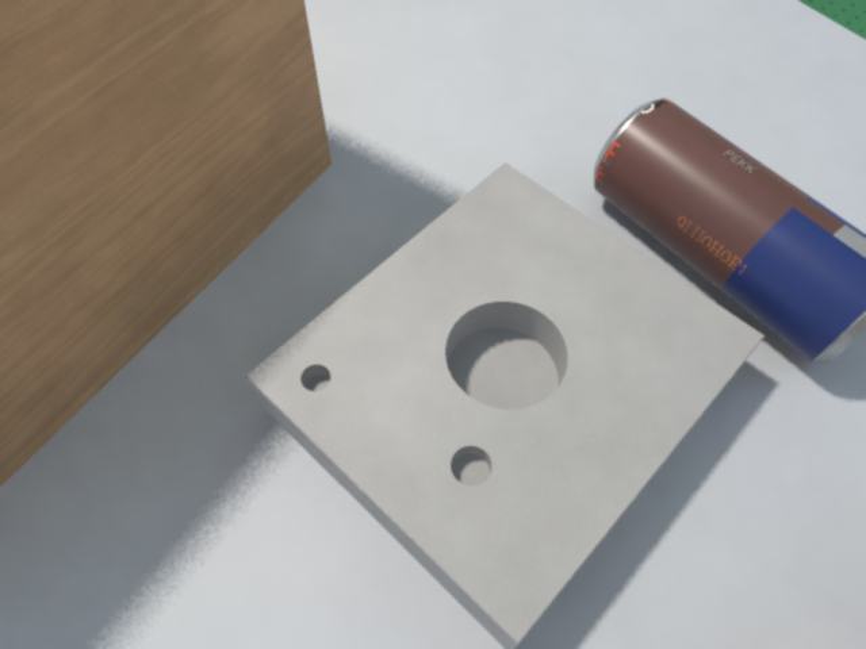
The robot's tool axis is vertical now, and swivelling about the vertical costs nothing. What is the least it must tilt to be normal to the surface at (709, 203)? 44°.
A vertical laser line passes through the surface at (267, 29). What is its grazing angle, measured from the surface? 0°.
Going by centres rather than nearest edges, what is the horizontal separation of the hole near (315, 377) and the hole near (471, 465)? 0.07 m.
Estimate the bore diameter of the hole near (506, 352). 0.05 m.
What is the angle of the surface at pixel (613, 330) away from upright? 90°.
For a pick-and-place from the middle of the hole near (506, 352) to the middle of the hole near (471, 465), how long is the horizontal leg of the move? 0.05 m.
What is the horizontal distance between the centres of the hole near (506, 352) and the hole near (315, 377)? 0.08 m.
